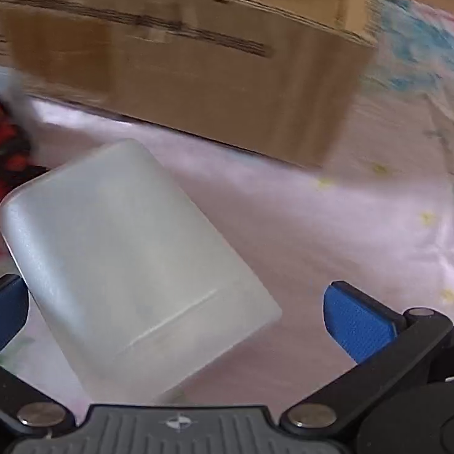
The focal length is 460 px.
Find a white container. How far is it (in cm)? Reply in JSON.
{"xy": [140, 291], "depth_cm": 11.4}
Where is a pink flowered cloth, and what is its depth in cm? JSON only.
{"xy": [424, 208], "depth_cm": 19.9}
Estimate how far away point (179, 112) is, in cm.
19.9
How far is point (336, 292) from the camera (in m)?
0.125
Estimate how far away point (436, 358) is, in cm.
7.4
